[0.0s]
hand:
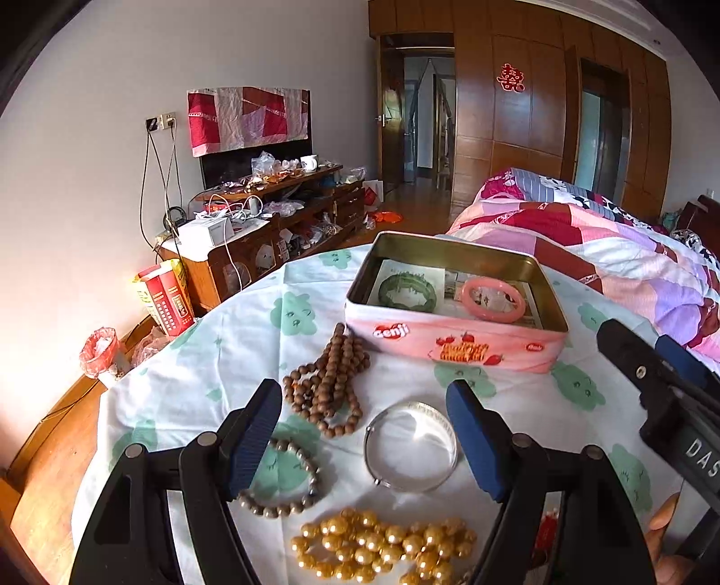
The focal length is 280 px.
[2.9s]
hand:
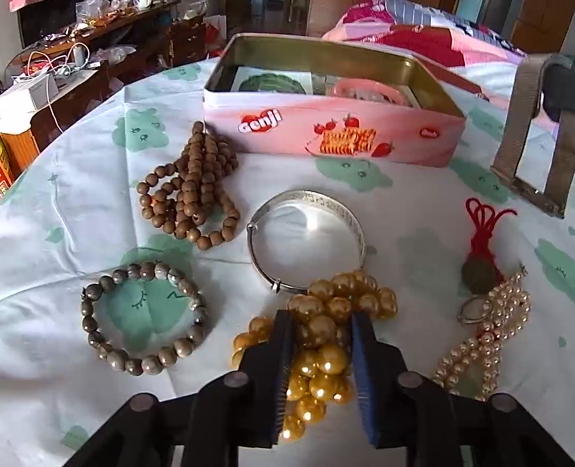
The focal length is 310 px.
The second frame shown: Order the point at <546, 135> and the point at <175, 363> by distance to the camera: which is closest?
The point at <175, 363>.
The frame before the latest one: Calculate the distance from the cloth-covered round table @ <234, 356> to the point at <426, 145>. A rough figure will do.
424 cm.
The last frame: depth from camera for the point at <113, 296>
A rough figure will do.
14 cm.
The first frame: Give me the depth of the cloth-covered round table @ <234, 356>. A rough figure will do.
23 cm.
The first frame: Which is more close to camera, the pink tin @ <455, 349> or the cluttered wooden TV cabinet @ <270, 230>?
The pink tin.
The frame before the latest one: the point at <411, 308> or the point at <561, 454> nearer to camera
The point at <561, 454>.
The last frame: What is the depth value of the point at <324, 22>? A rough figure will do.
245 cm.
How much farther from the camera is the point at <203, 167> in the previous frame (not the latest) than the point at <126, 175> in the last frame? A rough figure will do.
85 cm.
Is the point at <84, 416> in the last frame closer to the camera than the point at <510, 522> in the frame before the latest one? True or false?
False.
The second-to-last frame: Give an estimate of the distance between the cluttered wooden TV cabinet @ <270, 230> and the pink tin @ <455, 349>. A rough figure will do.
119 cm.
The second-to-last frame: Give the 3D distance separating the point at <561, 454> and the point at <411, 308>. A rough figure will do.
22 cm.
